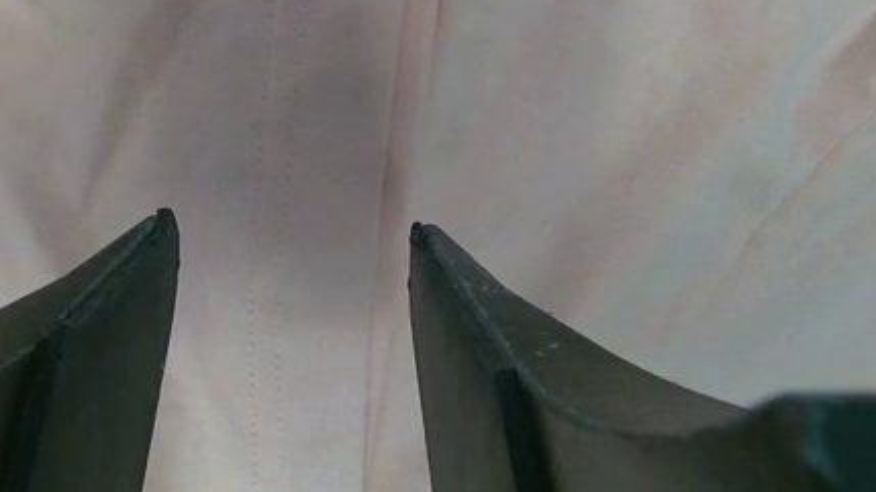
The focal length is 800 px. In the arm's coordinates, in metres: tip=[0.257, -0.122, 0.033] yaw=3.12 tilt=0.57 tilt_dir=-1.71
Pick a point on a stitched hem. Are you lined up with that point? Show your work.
Stitched hem: at (286, 99)
Spot straight below the gripper: (289, 190)
Offset right in the picture ≈ 0.000 m
Offset up in the picture ≈ 0.021 m
Picture right, in the arm's axes = (cos(yaw), sin(yaw)) = (cos(3.12), sin(3.12)) = (-1.000, 0.022)
Picture up, in the arm's axes = (-sin(yaw), cos(yaw)) = (-0.022, -1.000)
Move = offset right * picture right + offset up * picture up = 0.000 * (-1.000, 0.022) + 0.021 * (-0.022, -1.000) = (0.000, -0.021) m
Target = tip + move = (0.257, -0.122) + (0.000, -0.021) = (0.257, -0.143) m
Distance to move = sqrt(0.000^2 + (-0.021)^2) = 0.021 m
Lined up (within 0.02 m)? 0.021 >= 0.02, so no
